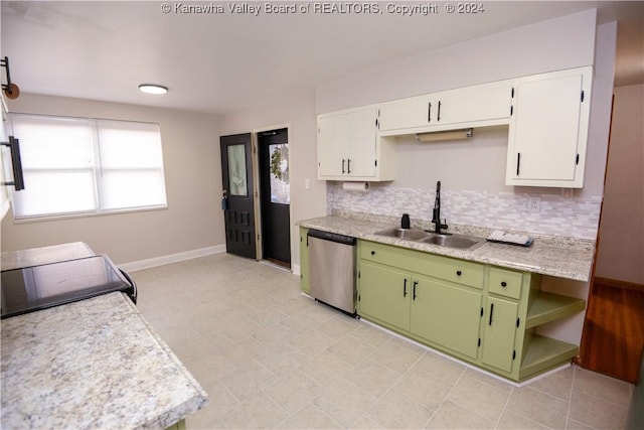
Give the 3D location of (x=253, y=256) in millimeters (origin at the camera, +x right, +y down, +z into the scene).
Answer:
(-1134, 679, 5008)

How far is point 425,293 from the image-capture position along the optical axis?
2414 mm

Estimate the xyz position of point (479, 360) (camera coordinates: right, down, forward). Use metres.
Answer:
(1.13, 1.04, 2.19)

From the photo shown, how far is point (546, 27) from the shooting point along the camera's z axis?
207cm

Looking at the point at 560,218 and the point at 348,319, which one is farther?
the point at 348,319

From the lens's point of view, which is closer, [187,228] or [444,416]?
[444,416]

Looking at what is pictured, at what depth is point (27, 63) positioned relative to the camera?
2666 mm

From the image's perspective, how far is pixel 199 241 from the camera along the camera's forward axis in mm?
5289

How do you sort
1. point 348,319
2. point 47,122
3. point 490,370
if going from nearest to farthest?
point 490,370
point 348,319
point 47,122

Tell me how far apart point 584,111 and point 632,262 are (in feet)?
9.53

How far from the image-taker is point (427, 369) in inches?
89.3

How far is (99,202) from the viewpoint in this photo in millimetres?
4219

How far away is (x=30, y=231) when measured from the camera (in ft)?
12.3

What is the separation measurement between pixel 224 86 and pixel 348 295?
8.91ft

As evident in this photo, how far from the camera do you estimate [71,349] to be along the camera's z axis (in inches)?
37.9

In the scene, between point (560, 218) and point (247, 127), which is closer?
point (560, 218)

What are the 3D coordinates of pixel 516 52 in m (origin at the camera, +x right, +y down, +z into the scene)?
(1.40, -1.17, 2.19)

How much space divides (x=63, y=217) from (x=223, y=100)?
8.44 feet

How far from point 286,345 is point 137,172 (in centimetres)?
358

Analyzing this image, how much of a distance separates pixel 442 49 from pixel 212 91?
2.62 meters

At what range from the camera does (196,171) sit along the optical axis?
515cm

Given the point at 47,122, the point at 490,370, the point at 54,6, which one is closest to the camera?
the point at 54,6

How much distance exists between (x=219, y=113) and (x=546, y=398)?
539 cm
